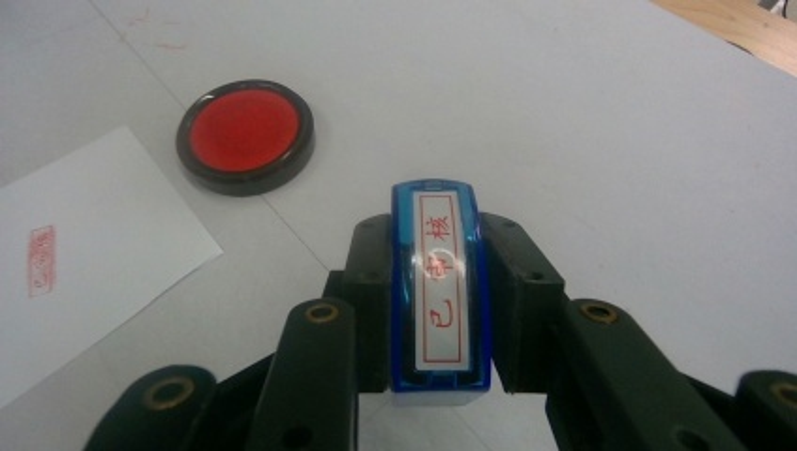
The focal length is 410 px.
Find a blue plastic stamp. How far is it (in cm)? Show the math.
Pixel: (440, 309)
Edge pixels: (440, 181), (440, 389)
Apparent size = 389 − 181 = 208 px
Physical size ≈ 4.3 cm
Depth = focal length × physical size ÷ apparent size = 410 × 4.3 ÷ 208 = 8.5 cm
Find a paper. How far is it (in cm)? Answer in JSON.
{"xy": [106, 239], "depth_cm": 19.0}
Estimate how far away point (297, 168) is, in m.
0.207
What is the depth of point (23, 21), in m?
0.263
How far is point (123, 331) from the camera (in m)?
0.170
